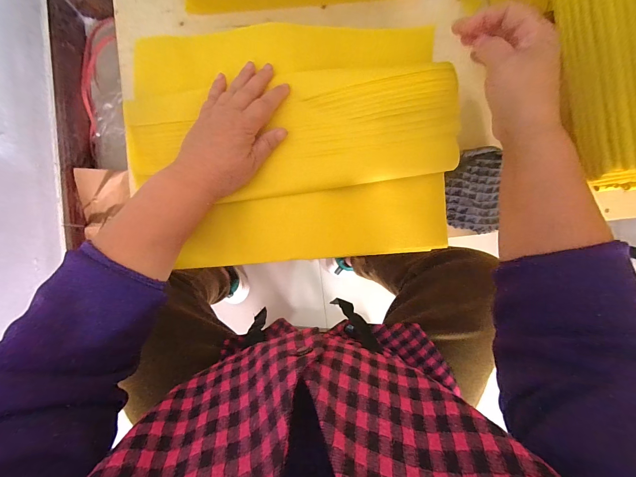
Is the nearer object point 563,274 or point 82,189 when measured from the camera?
point 563,274

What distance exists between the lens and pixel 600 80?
0.26 meters

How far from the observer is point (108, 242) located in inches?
9.31

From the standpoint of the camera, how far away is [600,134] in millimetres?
264

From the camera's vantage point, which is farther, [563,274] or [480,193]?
[480,193]

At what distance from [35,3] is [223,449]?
1050 mm

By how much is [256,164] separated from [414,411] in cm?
26.2

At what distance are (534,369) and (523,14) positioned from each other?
1.026 feet

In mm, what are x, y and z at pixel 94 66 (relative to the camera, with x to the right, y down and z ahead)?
(-653, -503, 818)

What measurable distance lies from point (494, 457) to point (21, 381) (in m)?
0.30

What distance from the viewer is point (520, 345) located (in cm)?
26.5

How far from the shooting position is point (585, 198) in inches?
9.53

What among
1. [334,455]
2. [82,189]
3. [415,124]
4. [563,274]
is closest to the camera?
[334,455]

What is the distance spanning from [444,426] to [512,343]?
0.453ft

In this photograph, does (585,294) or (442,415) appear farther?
(585,294)

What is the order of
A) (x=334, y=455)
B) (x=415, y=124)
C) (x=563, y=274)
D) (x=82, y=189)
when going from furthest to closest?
(x=82, y=189) > (x=415, y=124) > (x=563, y=274) > (x=334, y=455)

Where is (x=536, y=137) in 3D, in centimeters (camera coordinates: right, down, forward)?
(20.0, -9.3, 25.6)

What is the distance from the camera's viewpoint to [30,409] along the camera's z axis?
0.592 feet

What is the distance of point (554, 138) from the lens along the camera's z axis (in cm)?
25.2

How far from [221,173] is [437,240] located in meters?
0.26

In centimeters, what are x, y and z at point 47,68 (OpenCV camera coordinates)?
(-66.0, -41.4, 68.1)

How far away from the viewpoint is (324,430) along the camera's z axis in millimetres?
173

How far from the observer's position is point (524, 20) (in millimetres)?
244
